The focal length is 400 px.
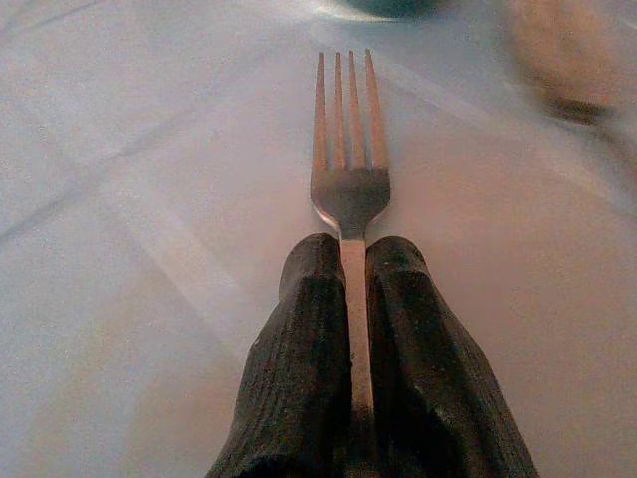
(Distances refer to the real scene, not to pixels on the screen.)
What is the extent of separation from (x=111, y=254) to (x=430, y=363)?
3.56 inches

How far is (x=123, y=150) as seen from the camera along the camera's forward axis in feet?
0.443

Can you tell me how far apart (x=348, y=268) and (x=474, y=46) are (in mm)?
112

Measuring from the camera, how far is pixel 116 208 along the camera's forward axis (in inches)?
4.75

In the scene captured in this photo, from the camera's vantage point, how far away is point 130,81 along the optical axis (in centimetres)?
15.8

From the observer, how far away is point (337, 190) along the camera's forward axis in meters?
0.120

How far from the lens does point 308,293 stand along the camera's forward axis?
0.073 m

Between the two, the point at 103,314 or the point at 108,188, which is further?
the point at 108,188

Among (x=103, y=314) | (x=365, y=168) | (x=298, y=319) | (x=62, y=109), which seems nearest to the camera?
(x=298, y=319)

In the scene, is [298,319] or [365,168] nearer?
[298,319]

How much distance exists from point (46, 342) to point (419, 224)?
0.101m

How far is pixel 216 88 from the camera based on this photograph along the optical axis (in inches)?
5.91

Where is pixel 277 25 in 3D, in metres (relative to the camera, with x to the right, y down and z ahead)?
(-0.018, -0.090, 0.173)

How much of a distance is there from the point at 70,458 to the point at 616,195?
0.153 metres

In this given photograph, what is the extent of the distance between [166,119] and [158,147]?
0.014m

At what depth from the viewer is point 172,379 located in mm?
91

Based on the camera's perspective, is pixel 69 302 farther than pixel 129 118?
No

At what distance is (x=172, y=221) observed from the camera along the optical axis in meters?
0.117

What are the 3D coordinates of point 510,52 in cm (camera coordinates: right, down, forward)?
(7.3, -6.9, 15.2)

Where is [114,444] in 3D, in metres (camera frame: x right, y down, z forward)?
(-0.043, 0.044, 0.084)

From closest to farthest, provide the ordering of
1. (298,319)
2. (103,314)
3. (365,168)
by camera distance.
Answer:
(298,319) → (103,314) → (365,168)

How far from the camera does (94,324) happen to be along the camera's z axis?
0.099m
